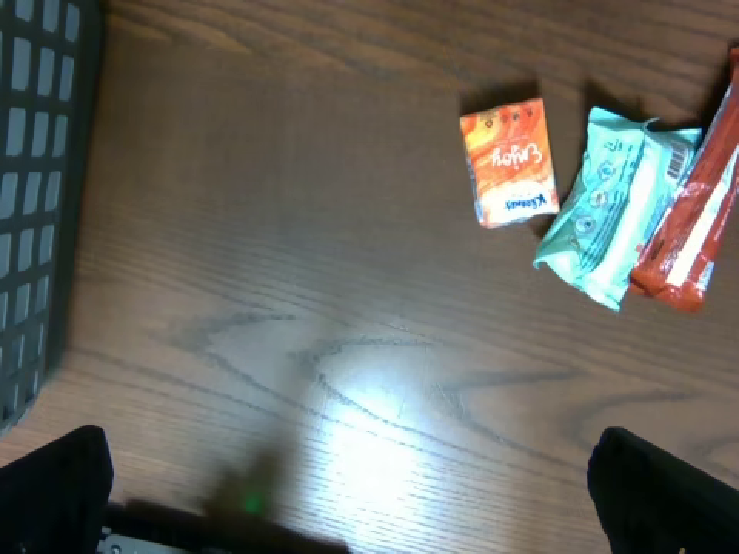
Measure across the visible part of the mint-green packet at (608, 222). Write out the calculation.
True span ≈ 11.3 cm
Edge pixels: (583, 291), (647, 121)
Span in pixels = √((647 - 583)² + (291 - 121)²) = 182 px
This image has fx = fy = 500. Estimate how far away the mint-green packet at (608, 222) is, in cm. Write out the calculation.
Depth = focal length · true span / span in pixels = 500 · 11.3 / 182 = 31.0 cm
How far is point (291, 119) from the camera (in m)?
0.358
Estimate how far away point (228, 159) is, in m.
0.368
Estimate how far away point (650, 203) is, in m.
0.308
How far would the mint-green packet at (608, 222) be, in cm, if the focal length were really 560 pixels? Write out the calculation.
Depth = focal length · true span / span in pixels = 560 · 11.3 / 182 = 34.8 cm
